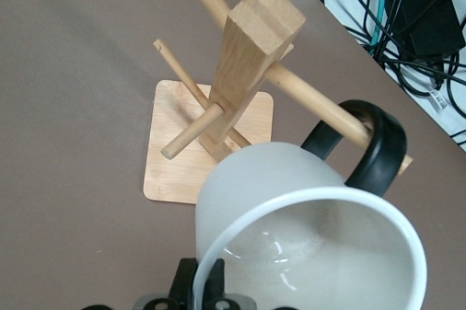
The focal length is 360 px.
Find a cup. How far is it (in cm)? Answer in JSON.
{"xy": [315, 245], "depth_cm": 21.7}
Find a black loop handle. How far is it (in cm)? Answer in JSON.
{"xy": [374, 174], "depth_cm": 13.9}
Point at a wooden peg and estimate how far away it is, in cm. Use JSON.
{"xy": [263, 24], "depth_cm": 14.9}
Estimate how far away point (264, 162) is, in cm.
17.0
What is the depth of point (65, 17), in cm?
48.2
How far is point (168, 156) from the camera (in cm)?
24.4
